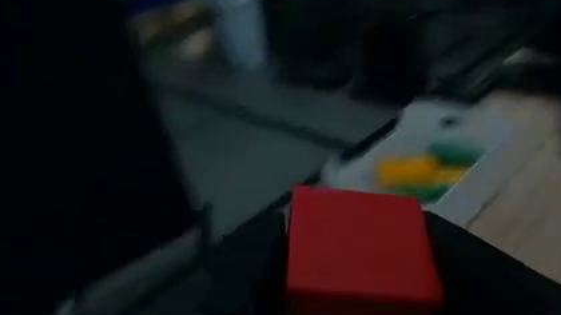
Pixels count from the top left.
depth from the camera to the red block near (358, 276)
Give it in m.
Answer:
0.079 meters
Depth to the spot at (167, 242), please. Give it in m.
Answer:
1.881 meters
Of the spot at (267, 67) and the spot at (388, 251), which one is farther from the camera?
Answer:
The spot at (267, 67)
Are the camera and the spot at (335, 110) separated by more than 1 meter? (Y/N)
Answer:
Y
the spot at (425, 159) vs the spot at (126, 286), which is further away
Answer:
The spot at (126, 286)
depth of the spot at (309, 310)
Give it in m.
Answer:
0.079 meters
